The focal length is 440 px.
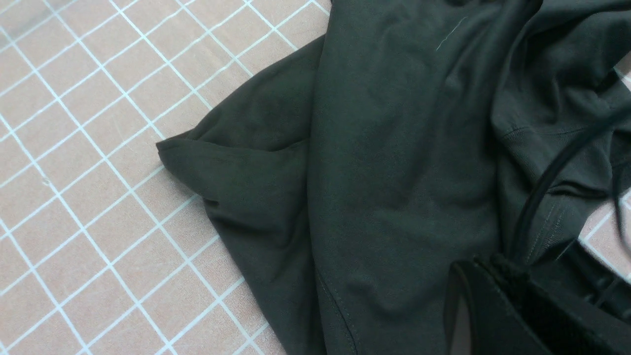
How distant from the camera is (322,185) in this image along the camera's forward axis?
0.362 meters

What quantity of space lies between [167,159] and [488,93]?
0.278 metres

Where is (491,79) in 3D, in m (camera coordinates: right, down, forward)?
(0.153, -0.091, 0.391)

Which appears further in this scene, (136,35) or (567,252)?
(136,35)

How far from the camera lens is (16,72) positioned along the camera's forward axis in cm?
41.6

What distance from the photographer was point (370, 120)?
0.381 meters

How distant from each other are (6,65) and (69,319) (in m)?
0.250

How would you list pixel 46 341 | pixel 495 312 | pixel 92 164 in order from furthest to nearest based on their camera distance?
pixel 92 164, pixel 46 341, pixel 495 312

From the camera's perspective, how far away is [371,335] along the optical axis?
32.6cm

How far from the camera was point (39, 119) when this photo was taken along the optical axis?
399 millimetres

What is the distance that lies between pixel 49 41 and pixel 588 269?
1.664 ft

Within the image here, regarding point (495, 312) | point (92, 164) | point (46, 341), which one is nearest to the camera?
point (495, 312)

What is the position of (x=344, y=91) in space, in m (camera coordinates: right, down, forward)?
(0.024, -0.079, 0.386)

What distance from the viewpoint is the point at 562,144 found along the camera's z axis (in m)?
0.365

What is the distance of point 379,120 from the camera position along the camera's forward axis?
1.251ft

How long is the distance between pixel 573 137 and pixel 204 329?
0.332 meters

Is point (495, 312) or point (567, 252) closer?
point (495, 312)

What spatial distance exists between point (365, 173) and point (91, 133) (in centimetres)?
24.1

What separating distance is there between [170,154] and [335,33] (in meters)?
0.175

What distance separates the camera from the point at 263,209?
0.361 meters

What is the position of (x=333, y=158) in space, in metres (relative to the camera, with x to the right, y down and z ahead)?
(0.014, -0.021, 0.370)

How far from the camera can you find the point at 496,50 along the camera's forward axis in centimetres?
39.9
